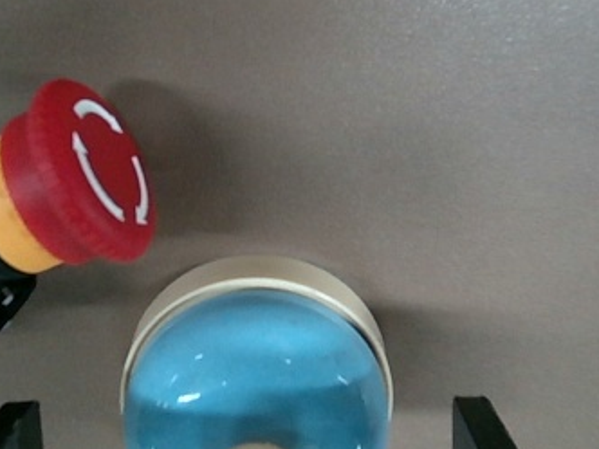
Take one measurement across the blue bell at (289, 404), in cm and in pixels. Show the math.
True span ≈ 5.8 cm
Edges: (119, 404), (392, 404)
Span in pixels = 392 − 119 = 273 px
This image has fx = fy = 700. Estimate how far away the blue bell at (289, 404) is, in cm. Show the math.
Depth = focal length × true span / span in pixels = 700 × 5.8 / 273 = 14.9 cm
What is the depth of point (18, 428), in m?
0.137
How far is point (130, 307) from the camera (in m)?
0.167
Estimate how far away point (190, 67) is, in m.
0.153
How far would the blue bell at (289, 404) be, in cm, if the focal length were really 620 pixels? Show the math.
Depth = focal length × true span / span in pixels = 620 × 5.8 / 273 = 13.2 cm
